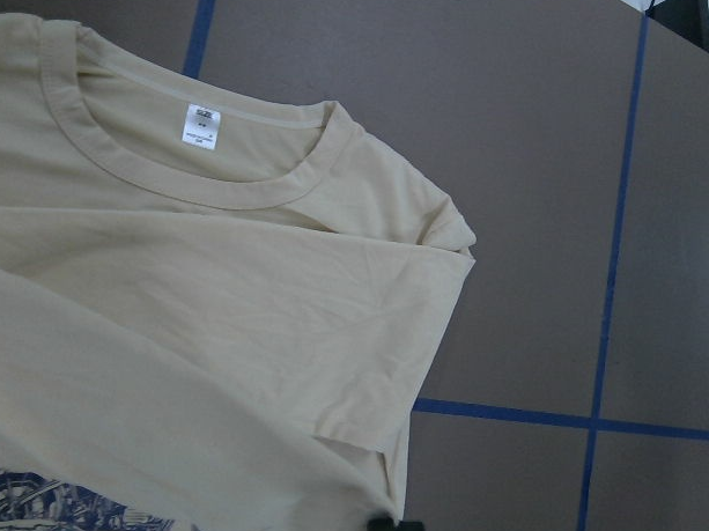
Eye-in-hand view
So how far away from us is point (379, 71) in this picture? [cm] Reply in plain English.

40.1 centimeters, roughly.

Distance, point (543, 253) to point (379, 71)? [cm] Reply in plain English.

About 20.6 centimeters.

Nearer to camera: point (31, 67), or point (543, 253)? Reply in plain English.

Point (31, 67) is closer to the camera.

